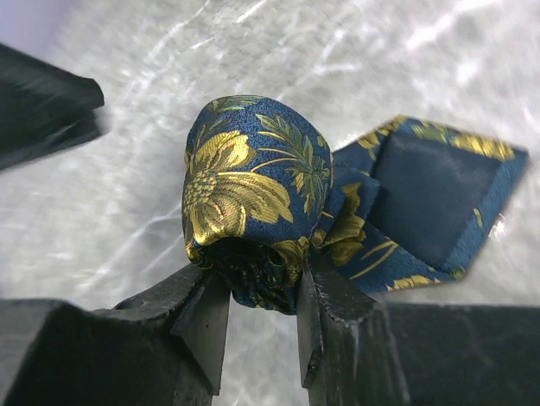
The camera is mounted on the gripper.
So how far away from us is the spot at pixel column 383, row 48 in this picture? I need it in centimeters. It's 16.5 centimeters away.
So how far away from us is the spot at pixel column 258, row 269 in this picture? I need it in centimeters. It's 10.9 centimeters away.
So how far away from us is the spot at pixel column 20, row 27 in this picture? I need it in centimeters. It's 43.7 centimeters away.
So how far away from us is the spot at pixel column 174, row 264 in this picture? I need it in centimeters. It's 22.1 centimeters away.
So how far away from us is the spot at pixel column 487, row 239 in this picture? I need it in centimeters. It's 12.4 centimeters away.
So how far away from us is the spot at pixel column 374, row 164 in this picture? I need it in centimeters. It's 15.3 centimeters away.
